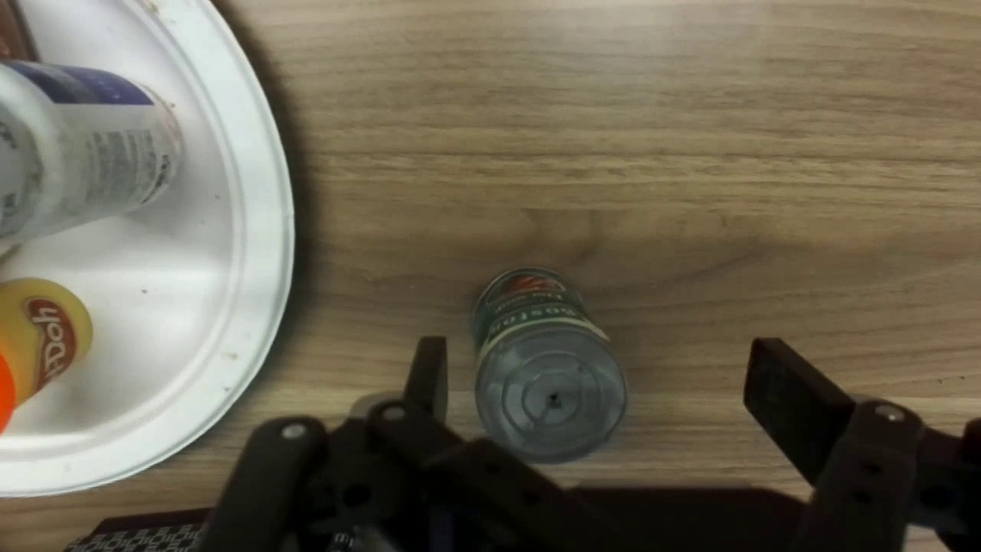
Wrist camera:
If the image were rotated a full 360 degrees, which side would the orange-capped jar at pixel (46, 323) be on, left or right?
(A) left
(B) right

(A)

To push the orange-capped jar at pixel (46, 323) away from the green-lidded jar at pixel (549, 376), which side of the orange-capped jar at pixel (46, 323) does my hand go on, right or left, from the camera's view?
(A) right
(B) left

(A)

